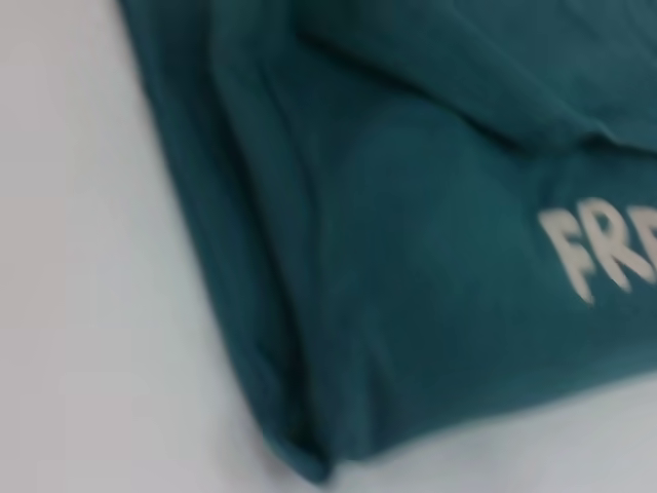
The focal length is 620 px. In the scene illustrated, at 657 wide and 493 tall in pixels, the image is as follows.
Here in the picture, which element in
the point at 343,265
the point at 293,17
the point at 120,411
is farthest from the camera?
the point at 293,17

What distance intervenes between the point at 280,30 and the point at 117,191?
0.406 feet

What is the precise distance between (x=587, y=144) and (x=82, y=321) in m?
0.29

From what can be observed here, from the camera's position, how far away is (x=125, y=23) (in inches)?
11.10

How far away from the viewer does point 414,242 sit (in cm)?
28.9

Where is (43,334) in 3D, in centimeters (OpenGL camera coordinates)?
(-9.4, -2.8, -21.3)

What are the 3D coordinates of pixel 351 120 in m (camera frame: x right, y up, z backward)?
(0.015, 0.064, -0.309)

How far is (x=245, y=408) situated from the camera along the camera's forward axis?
0.759 feet

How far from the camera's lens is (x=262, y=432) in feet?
0.75

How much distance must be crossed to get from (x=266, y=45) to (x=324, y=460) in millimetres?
193

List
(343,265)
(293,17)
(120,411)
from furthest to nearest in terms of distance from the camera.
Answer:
1. (293,17)
2. (343,265)
3. (120,411)

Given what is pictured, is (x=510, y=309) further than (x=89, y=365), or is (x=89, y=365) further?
(x=510, y=309)

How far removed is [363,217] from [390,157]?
0.130ft

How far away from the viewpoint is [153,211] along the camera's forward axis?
250 millimetres

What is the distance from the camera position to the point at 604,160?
0.37 m

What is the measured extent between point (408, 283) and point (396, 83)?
0.381 ft

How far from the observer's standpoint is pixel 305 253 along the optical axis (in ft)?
0.87

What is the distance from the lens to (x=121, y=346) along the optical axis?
222mm

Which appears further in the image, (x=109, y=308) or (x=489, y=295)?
(x=489, y=295)

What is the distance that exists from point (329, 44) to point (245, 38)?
4.7 cm

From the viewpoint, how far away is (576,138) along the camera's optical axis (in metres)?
0.36

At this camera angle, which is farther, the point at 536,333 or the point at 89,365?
the point at 536,333

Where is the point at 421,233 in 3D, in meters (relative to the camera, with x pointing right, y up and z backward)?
(0.047, 0.008, -0.292)
